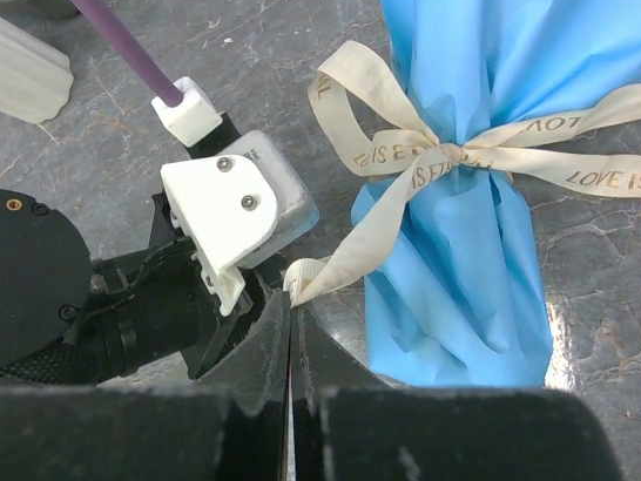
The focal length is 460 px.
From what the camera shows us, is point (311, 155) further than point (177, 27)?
No

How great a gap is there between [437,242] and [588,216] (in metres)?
0.10

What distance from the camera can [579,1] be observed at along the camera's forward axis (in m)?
0.23

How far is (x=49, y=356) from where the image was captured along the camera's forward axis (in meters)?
0.14

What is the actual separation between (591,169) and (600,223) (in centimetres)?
4.7

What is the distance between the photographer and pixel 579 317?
0.27m

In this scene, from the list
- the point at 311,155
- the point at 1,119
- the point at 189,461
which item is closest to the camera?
the point at 189,461

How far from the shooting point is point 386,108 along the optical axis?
0.846 feet

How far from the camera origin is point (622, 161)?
0.796 ft

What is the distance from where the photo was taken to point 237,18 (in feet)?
1.26

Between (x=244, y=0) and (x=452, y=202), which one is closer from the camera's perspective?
(x=452, y=202)

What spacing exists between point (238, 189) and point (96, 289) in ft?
0.28

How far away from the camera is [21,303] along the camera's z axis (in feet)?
0.42

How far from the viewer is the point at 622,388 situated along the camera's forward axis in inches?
10.38

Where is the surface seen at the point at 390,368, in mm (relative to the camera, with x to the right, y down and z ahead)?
(42, 77, 279)

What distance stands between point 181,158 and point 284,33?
0.14 m

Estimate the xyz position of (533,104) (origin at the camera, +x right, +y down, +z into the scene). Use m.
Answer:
(0.116, -0.074, 0.253)

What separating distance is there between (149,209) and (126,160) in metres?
0.06

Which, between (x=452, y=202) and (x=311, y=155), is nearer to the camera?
(x=452, y=202)

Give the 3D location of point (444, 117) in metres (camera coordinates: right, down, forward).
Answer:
(0.067, -0.067, 0.252)

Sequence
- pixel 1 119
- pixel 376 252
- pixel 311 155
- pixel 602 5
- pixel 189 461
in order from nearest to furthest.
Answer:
1. pixel 189 461
2. pixel 376 252
3. pixel 602 5
4. pixel 311 155
5. pixel 1 119

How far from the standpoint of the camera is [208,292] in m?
0.21

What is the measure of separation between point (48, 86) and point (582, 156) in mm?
454
